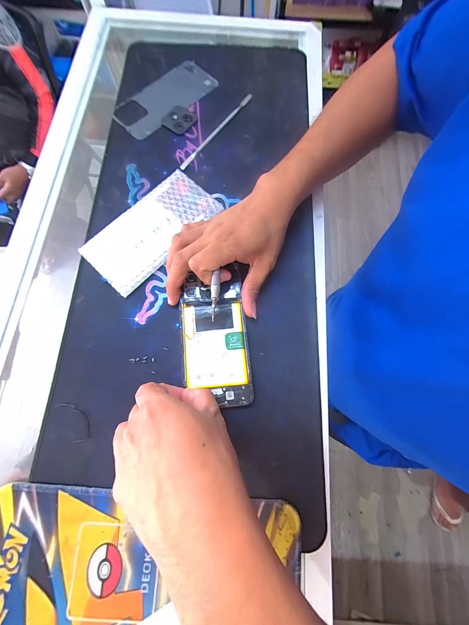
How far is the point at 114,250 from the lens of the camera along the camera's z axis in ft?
0.969

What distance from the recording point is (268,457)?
0.816 feet

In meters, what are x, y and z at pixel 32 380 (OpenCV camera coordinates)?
(-1.013, 0.341, 1.203)

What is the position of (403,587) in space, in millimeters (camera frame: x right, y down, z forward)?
(746, 1215, 1059)

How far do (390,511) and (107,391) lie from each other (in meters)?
1.521

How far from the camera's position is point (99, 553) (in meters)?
0.223

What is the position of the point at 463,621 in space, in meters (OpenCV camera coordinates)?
(0.968, 1.310, 1.016)

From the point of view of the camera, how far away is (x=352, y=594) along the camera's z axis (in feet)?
3.435

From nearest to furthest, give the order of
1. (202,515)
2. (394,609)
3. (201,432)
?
1. (202,515)
2. (201,432)
3. (394,609)

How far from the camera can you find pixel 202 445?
0.159 meters

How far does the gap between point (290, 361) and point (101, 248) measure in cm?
26.6

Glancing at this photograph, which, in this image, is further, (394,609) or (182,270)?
(394,609)

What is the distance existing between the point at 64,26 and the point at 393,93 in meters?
1.125

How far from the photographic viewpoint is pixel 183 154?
341 millimetres

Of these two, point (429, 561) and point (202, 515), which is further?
point (429, 561)

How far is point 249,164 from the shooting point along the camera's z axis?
1.133ft

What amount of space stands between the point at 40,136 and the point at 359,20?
189.8 cm

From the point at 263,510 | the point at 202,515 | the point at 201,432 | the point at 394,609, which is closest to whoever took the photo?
the point at 202,515

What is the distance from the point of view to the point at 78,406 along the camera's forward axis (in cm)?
25.7

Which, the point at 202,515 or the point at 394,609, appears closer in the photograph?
the point at 202,515

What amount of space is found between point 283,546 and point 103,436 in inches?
8.09

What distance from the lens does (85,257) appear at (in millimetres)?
291

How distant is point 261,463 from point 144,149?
1.400 ft
